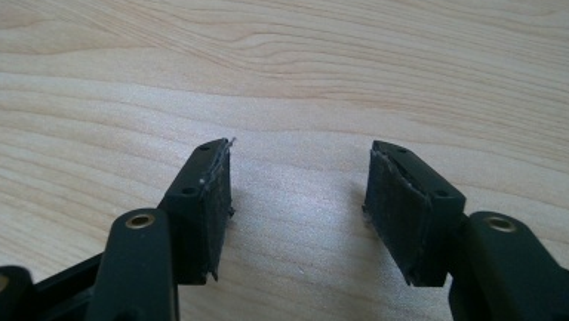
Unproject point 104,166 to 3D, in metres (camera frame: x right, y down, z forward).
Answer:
(-0.065, 0.002, 0.113)

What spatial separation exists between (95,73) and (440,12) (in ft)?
0.543

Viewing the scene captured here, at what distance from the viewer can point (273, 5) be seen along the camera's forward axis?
159mm

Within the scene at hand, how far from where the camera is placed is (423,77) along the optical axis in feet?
0.459

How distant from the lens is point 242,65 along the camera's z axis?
0.139m

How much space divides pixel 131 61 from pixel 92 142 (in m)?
0.042

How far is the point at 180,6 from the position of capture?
156 millimetres

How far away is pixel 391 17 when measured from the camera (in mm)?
158

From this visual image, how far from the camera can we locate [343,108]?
0.130 m

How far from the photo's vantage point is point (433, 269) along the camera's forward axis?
67 mm

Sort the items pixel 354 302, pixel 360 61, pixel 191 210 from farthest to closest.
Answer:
1. pixel 360 61
2. pixel 354 302
3. pixel 191 210

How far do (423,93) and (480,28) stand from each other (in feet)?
0.184

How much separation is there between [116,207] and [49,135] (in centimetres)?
4.3

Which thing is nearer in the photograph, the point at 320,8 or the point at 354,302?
the point at 354,302

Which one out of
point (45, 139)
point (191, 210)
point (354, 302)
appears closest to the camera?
point (191, 210)

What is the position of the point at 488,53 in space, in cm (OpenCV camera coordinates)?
(9.3, -4.9, 14.9)

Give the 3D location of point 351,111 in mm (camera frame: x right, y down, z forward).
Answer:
(27, -20, 129)

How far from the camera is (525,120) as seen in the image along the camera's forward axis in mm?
131

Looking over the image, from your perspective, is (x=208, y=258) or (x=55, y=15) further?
(x=55, y=15)

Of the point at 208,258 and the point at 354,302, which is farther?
the point at 354,302

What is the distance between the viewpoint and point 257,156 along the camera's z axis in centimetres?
11.8

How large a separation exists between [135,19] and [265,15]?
0.063 meters

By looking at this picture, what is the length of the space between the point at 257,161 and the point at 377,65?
71 mm
